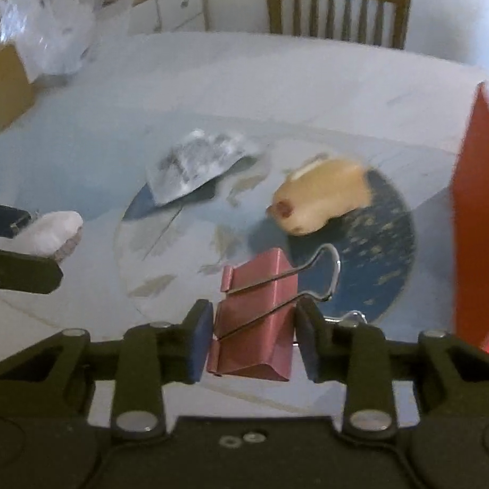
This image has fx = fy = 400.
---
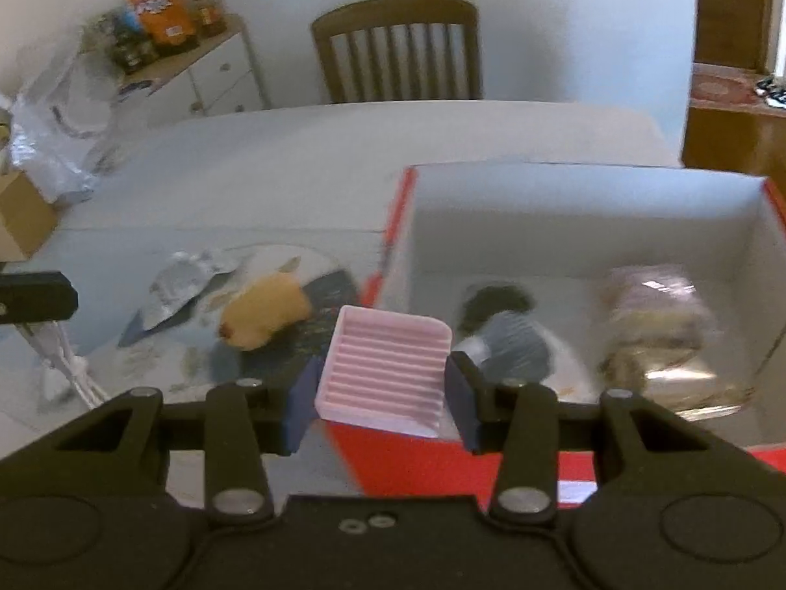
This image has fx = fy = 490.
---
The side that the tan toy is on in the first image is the right.
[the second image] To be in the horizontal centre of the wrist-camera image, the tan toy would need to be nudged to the right.
